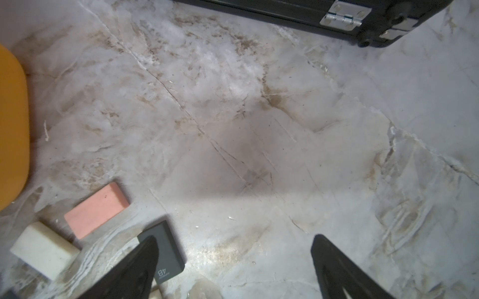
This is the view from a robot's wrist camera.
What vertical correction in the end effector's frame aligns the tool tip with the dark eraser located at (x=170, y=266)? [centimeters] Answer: down by 6.4
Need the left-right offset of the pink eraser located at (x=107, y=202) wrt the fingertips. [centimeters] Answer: left by 11.3
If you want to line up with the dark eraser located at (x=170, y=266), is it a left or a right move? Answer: left
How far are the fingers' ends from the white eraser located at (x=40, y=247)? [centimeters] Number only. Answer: 17.2
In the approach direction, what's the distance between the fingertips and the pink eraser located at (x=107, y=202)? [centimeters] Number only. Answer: 4.8
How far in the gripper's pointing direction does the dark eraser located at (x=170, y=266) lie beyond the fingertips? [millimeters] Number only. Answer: 26
